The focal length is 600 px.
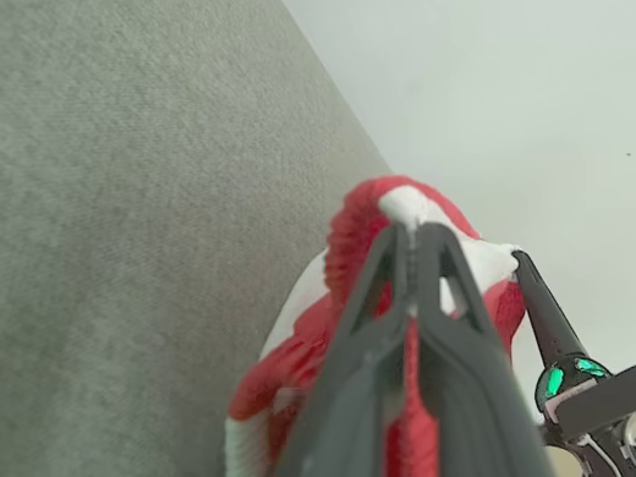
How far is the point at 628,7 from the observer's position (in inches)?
19.91

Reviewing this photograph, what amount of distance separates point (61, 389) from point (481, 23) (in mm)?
527

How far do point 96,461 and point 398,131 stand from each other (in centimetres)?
57.8

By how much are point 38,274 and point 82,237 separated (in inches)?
0.47

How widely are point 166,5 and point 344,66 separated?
0.44 metres

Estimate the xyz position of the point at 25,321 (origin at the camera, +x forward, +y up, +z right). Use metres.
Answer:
(0.092, -0.012, -0.042)

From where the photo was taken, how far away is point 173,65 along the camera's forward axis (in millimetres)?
153

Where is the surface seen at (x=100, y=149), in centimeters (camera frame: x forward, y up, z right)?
(11.7, 1.7, -4.0)

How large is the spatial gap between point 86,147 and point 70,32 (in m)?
0.02

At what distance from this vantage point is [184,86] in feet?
0.51

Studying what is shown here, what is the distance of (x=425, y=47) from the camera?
0.56m

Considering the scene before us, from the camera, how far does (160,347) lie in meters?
0.12

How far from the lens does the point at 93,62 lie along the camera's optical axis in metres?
0.12

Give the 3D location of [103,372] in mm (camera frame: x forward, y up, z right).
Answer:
(104, -22, -35)

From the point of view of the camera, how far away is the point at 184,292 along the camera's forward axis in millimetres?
132

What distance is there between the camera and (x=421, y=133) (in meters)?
0.64

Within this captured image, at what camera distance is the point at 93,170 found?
0.11 metres
